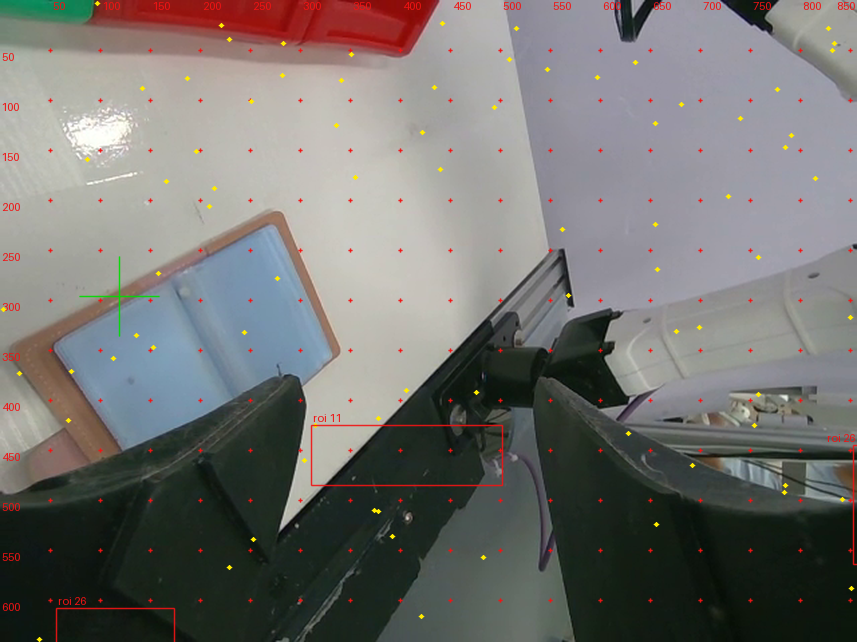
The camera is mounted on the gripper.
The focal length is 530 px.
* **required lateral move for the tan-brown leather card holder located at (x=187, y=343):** left
